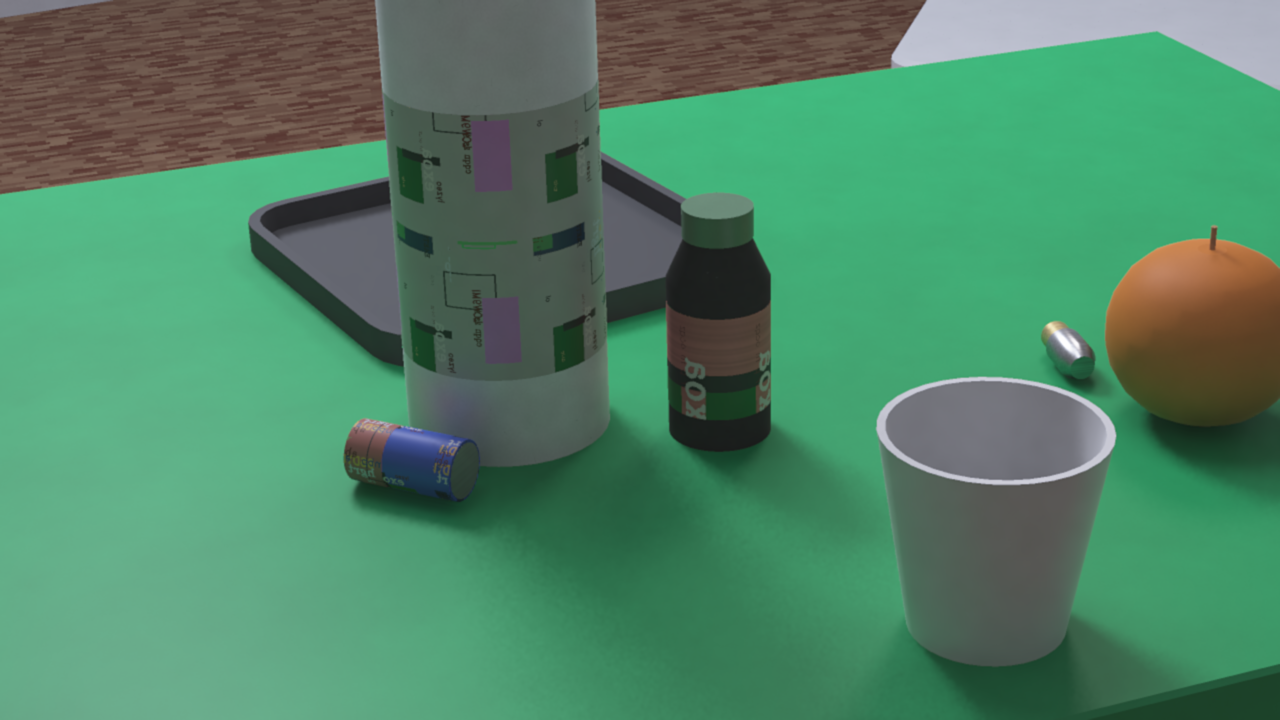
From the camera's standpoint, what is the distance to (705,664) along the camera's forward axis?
778mm

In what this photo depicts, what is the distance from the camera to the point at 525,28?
0.84 m

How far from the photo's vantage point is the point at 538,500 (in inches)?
35.08

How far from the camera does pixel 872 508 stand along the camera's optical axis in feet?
2.88

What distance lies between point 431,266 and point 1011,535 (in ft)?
0.90

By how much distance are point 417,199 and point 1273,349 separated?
1.161ft

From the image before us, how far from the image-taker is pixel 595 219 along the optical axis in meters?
0.90

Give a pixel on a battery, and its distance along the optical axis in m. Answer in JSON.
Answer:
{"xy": [412, 459], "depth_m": 0.883}

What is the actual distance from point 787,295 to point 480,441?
0.22m

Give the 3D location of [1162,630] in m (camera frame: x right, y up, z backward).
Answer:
(0.189, -0.098, -0.791)

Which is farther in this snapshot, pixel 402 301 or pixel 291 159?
pixel 291 159

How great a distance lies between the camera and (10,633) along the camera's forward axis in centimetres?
80.9

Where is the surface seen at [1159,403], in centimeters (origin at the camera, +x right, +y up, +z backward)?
(21.7, -1.8, -91.4)

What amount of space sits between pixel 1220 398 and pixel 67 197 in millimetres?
654

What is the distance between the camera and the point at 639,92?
3.68m

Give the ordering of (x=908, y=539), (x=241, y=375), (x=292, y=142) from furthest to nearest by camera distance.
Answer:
(x=292, y=142) → (x=241, y=375) → (x=908, y=539)

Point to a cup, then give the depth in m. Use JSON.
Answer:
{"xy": [992, 535], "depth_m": 0.740}

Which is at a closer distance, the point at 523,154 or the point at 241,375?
the point at 523,154

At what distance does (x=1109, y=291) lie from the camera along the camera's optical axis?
1067 millimetres
